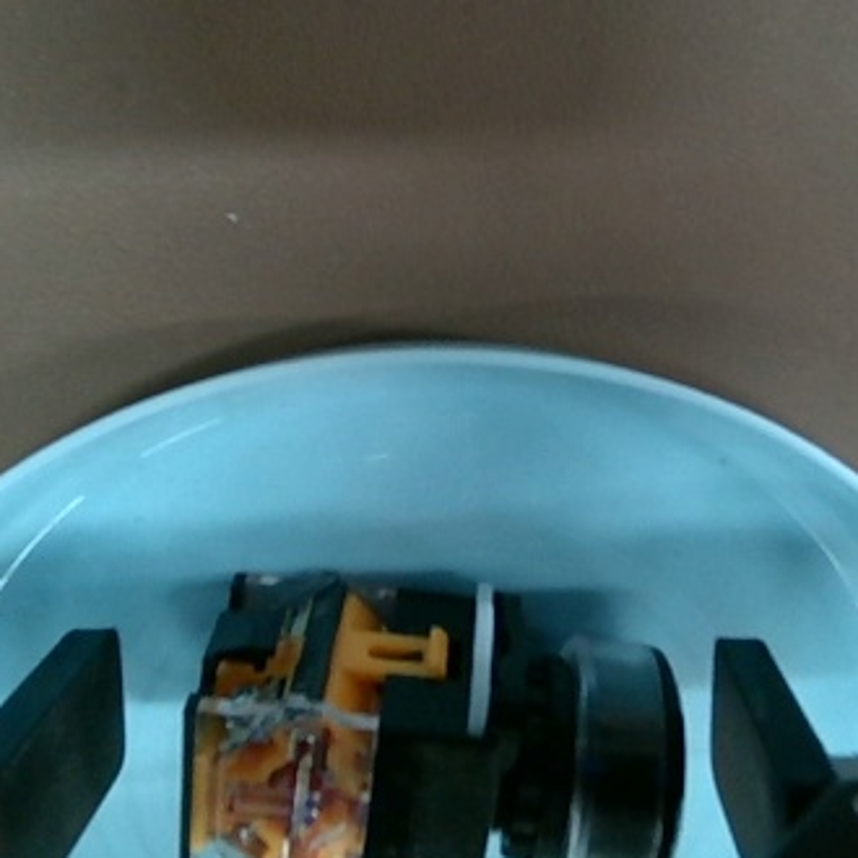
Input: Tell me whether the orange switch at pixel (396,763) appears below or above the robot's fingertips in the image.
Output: below
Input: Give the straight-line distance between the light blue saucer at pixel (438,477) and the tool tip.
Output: about 1.4 in
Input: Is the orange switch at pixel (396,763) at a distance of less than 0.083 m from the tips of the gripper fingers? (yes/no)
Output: yes
